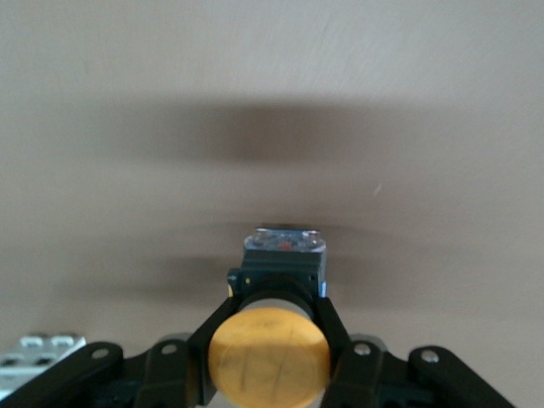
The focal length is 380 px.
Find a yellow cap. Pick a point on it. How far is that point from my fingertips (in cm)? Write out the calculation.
Where the fingertips would meet: at (280, 319), depth ≈ 16.4 cm
Yellow cap: at (269, 354), depth ≈ 11.0 cm
Ahead = object depth - fingertip depth = 11.0 - 16.4 = -5.4 cm
Right of the fingertips ≈ 0.0 cm
Down from the fingertips ≈ -0.9 cm
Straight-line distance = sqrt(ahead^2 + right^2 + down^2) = sqrt((-5.4)^2 + 0.0^2 + (-0.9)^2) = 5.5 cm
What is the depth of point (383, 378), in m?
0.10
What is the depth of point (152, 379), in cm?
9.7
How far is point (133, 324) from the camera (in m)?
0.21
